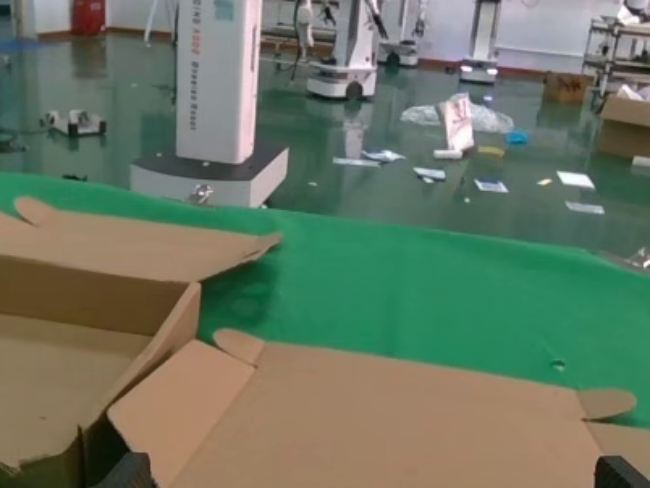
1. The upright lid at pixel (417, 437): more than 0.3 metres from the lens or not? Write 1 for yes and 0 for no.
1
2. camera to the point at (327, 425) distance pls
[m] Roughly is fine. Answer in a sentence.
From the viewpoint of this photo, the point at (327, 425) is 0.4 metres away.
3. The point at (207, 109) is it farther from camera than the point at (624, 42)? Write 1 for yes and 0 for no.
0
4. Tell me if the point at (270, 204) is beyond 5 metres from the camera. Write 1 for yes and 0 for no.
0
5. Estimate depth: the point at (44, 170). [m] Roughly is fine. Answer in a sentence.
Along the camera's viewing axis, the point at (44, 170) is 3.3 metres out.
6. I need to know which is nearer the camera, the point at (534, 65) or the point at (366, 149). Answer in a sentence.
Measured from the camera, the closer of the point at (534, 65) and the point at (366, 149) is the point at (366, 149).
